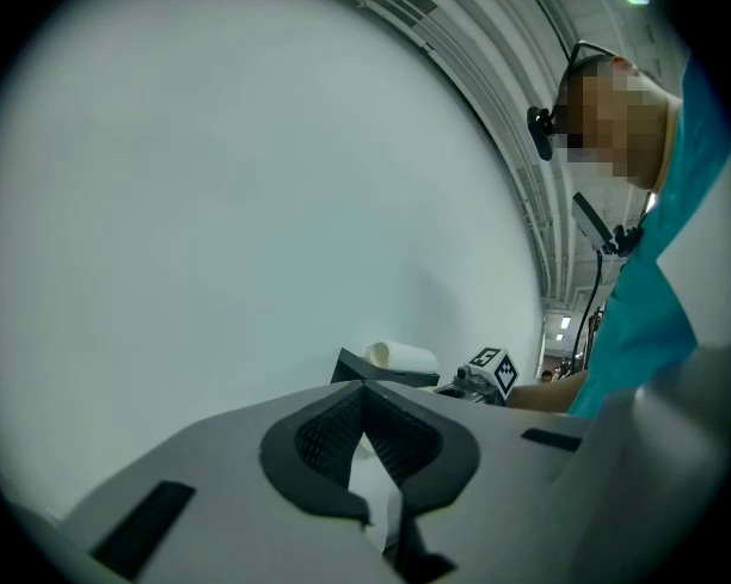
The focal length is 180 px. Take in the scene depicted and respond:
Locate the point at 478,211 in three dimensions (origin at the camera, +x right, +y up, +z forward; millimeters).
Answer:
(457, 325, 633)

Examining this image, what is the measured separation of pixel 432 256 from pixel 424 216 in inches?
3.85

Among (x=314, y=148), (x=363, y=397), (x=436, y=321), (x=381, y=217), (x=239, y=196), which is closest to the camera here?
(x=363, y=397)

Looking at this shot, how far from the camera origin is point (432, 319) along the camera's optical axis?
16.68 inches

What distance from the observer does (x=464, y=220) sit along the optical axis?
542 mm

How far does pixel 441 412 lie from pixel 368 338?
249mm

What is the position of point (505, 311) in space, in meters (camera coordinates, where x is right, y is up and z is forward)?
(0.776, -0.103, 0.856)

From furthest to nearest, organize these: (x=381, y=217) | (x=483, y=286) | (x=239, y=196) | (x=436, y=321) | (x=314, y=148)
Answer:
(x=483, y=286) → (x=436, y=321) → (x=381, y=217) → (x=314, y=148) → (x=239, y=196)

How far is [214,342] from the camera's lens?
0.573 ft

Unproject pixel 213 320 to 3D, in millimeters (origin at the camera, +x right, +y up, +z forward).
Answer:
(-182, -34, 175)

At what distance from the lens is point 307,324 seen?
0.247 m

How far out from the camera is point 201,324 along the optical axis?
16.6cm

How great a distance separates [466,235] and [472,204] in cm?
17.4

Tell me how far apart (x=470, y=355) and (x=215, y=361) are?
70.0 centimetres

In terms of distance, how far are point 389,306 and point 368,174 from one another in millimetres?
257

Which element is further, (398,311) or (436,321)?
(436,321)

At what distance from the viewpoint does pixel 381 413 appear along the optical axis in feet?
0.269

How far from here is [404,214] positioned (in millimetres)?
367

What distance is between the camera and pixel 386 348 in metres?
0.244

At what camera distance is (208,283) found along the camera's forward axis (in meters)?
0.174

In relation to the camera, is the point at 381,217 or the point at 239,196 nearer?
the point at 239,196

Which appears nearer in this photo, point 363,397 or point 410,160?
point 363,397

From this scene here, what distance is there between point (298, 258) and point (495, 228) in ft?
3.094
